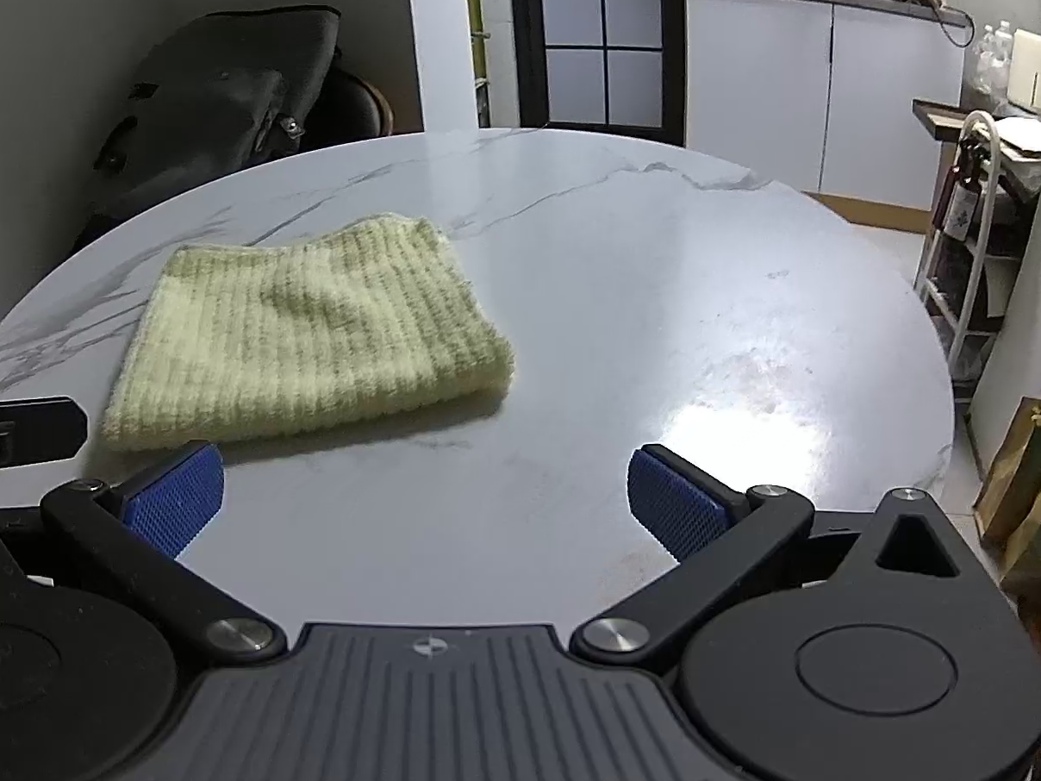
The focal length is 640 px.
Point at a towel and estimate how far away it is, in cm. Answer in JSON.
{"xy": [309, 334], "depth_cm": 29.5}
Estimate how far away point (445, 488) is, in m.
0.216
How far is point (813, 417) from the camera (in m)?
0.221
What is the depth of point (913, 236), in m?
1.717
